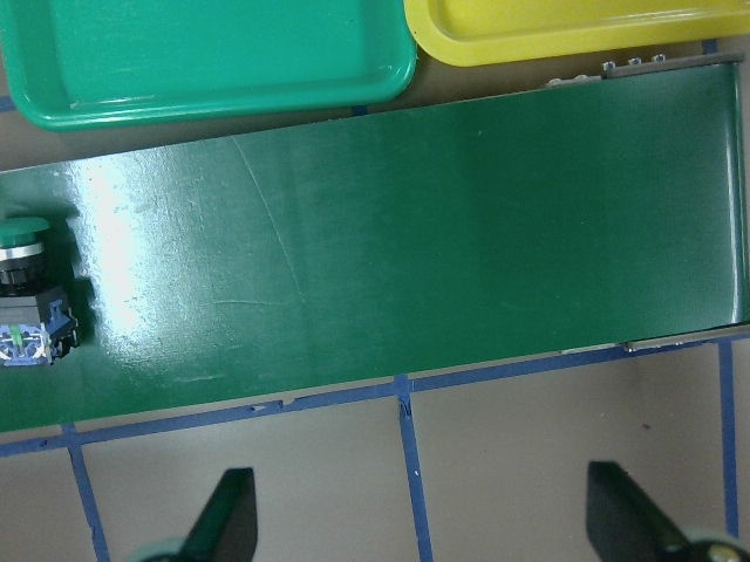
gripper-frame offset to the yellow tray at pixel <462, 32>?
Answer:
Right 43 millimetres; up 197 millimetres; forward 218 millimetres
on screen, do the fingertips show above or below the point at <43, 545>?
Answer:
Above
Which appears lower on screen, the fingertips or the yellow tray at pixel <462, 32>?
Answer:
The fingertips
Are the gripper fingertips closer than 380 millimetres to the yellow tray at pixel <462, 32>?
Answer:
Yes
